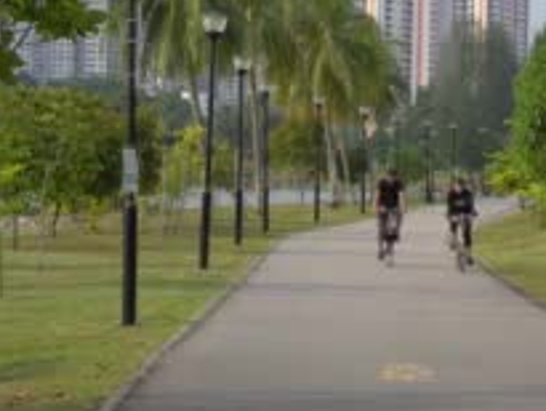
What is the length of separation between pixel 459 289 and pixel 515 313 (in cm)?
435

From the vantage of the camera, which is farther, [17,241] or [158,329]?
[17,241]

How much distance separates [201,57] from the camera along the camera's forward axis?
48672 mm

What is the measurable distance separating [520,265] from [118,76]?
27518mm

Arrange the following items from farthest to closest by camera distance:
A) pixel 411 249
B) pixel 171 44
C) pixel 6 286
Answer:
pixel 171 44
pixel 411 249
pixel 6 286

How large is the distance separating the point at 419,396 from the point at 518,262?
71.3 ft

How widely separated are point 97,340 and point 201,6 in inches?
1244

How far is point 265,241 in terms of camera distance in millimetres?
43244

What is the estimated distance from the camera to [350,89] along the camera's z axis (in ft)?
231

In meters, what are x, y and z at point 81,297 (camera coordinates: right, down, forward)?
(-2.56, 1.24, 23.75)

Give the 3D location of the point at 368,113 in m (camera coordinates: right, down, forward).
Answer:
(4.35, -4.18, 78.92)

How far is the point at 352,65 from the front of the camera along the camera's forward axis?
71.0 m

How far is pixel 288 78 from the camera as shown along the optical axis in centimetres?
6313

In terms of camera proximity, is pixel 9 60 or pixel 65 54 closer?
pixel 9 60

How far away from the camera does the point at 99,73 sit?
64.8 metres

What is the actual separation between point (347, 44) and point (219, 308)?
5006 centimetres

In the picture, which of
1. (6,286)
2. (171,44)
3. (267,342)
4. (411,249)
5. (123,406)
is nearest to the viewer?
(123,406)

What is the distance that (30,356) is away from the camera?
16299 millimetres

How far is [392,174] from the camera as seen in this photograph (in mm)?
31697

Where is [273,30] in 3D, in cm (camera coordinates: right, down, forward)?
(1, -560, 5603)

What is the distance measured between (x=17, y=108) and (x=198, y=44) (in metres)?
15.7

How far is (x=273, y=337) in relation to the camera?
58.3ft

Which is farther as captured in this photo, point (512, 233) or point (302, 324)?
point (512, 233)
